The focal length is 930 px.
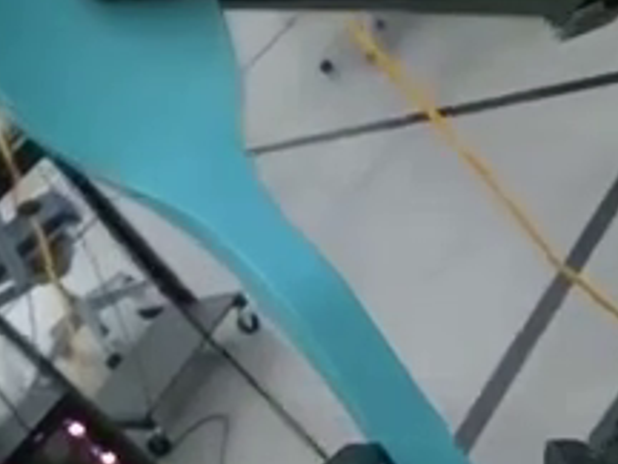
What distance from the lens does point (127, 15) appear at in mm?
135

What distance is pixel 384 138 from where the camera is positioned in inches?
143.12

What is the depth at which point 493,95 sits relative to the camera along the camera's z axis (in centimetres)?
334.4

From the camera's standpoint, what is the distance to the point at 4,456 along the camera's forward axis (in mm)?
2230

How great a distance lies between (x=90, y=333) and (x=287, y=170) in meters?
1.112

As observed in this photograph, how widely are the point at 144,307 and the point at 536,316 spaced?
5.688 feet

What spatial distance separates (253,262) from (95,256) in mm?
3550

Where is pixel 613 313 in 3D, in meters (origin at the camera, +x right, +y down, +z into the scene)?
(0.679, 0.182, 2.017)

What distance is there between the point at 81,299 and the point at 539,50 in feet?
6.340

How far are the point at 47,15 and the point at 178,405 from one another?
9.477ft

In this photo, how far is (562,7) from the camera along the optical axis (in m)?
0.147

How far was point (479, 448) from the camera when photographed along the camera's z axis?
76.65 inches

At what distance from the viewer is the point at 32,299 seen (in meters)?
3.396

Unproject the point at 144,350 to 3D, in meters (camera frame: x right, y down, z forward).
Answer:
(-0.543, 0.399, 3.103)

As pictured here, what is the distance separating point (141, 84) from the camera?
5.02 inches

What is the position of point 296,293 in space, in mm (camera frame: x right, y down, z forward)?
(-1, 7, 105)

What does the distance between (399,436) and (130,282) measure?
3591mm

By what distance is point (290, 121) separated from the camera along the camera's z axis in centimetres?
450.8
